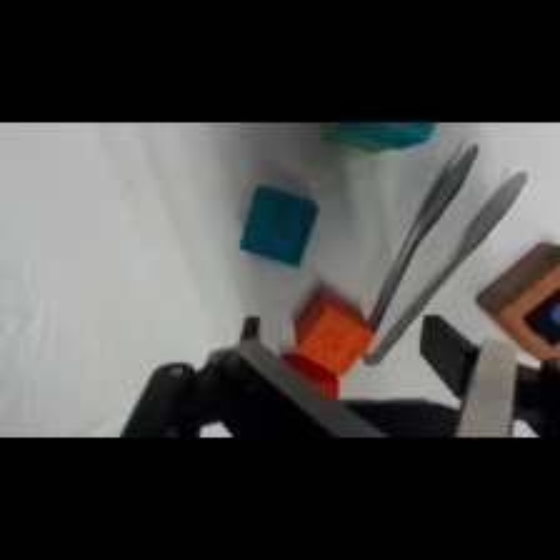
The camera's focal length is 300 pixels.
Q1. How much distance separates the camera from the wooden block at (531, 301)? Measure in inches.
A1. 11.1 in

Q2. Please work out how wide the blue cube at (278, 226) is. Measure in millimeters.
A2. 53 mm

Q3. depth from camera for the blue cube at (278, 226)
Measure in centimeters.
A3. 25.8 cm

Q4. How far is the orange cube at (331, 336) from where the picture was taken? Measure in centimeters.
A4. 28.8 cm

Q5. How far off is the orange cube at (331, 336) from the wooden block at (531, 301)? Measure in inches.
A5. 7.4 in

